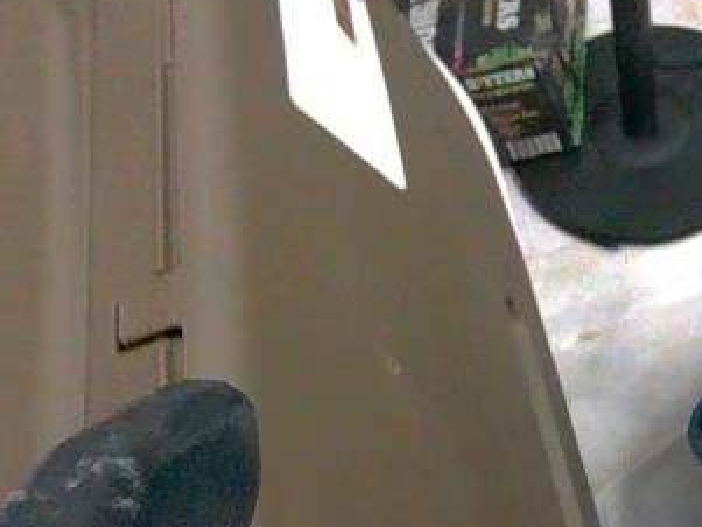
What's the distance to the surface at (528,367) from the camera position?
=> 325 millimeters
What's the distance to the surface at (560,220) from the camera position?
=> 979 millimeters
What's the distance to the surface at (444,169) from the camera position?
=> 335 millimeters
